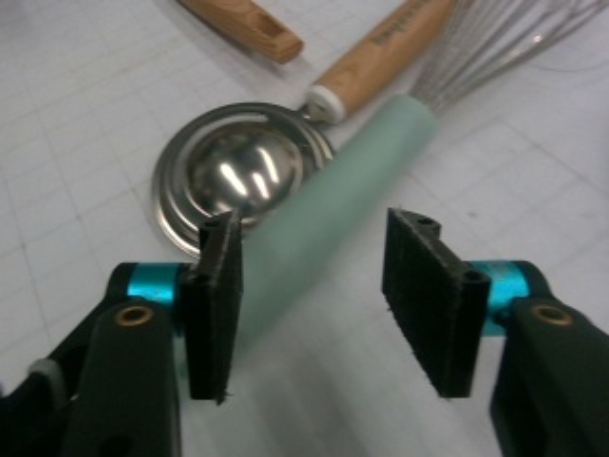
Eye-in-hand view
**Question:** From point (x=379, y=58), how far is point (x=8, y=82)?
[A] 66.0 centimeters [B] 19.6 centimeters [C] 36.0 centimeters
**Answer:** [B]

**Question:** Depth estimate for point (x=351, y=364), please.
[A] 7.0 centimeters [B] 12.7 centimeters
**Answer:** [B]

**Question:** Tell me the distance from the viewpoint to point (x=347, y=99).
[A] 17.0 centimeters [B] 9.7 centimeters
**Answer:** [A]

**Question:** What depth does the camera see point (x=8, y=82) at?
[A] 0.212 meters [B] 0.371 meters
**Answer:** [A]

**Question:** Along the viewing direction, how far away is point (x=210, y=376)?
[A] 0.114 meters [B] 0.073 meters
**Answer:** [B]

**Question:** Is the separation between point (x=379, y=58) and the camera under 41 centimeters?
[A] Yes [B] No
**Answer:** [A]

